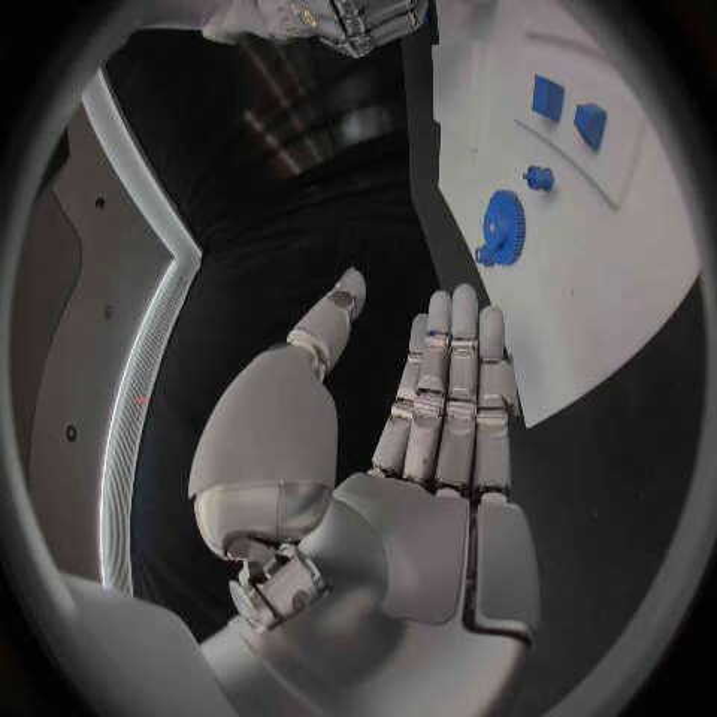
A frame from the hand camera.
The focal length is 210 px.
**Question:** Now find how far point (478, 175) is from point (542, 396). [meters] Roughly is fine.
**Answer:** approximately 0.20 metres

**Question:** Estimate the camera's range to point (220, 268). [meters] Roughly is fine.
**Answer:** approximately 1.14 metres

**Question:** For my depth test, please say which of point (505, 277) and point (293, 296) is the farther object.
**Answer:** point (293, 296)

